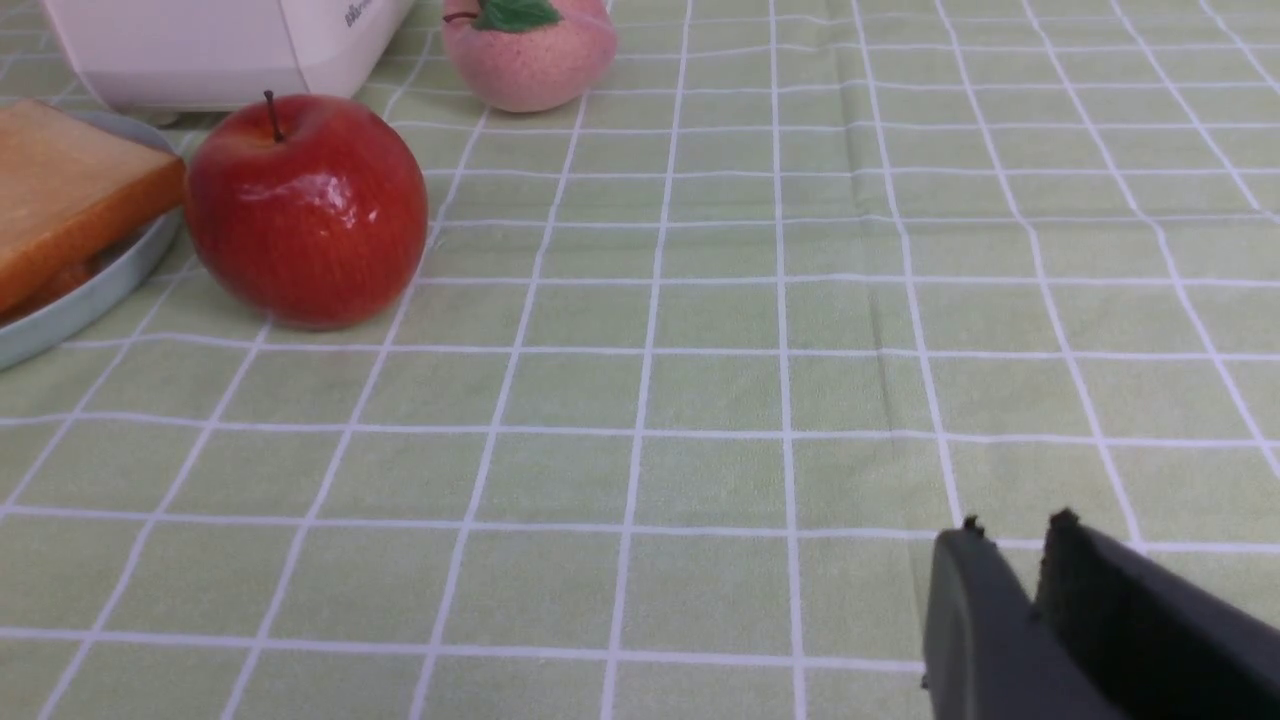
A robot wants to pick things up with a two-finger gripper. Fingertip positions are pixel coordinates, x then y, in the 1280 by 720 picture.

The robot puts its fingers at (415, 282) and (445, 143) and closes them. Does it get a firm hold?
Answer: No

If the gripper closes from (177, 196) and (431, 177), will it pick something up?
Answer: Yes

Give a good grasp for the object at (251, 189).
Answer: [[182, 249], [412, 137]]

